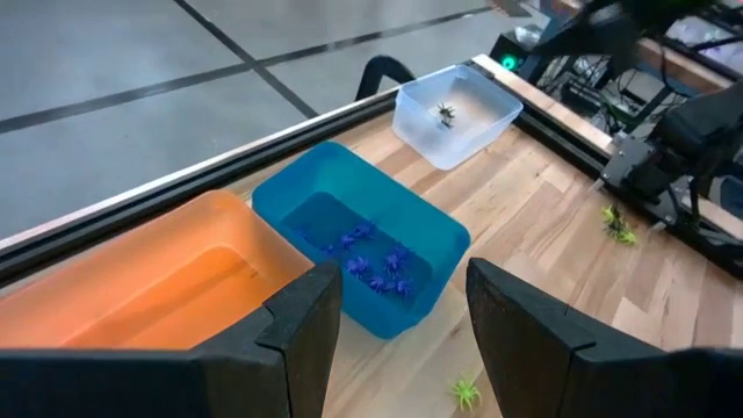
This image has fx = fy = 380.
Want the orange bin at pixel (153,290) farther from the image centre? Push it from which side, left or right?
Right.

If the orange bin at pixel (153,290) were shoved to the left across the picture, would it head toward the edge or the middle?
The edge.

